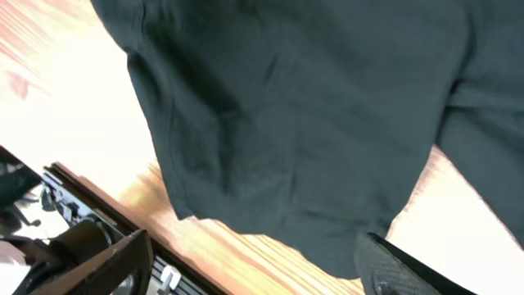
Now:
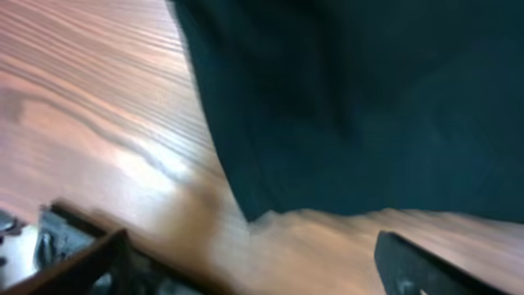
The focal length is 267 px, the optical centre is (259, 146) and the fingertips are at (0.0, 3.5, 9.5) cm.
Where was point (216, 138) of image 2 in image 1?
[159, 160]
